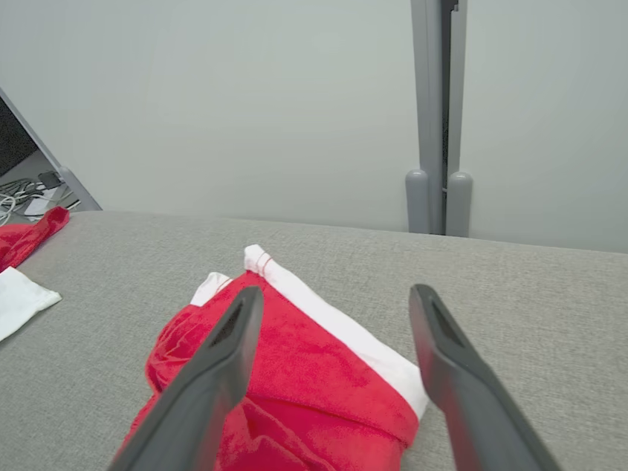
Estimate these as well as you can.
How far are pixel column 277, row 214 and pixel column 626, row 466 from each other?
1) 3384 mm
2) 730 mm
3) 1571 mm
4) 339 mm
2
What's the range from the camera to pixel column 102, row 130?
1) 871 mm
2) 620 mm
1
Give the depth of pixel column 466, row 267 relative to the camera.
1) 179 mm
2) 305 mm
2
Can you see whether pixel column 63, row 356 or pixel column 626, row 466 is farther from the camera?
1) pixel column 63, row 356
2) pixel column 626, row 466
1
Let me know the depth of pixel column 44, row 304.
1) 1456 mm
2) 361 mm
3) 2924 mm
4) 725 mm
2
Which is the closer of the two, pixel column 273, row 318 or pixel column 277, row 214?
1) pixel column 277, row 214
2) pixel column 273, row 318
2
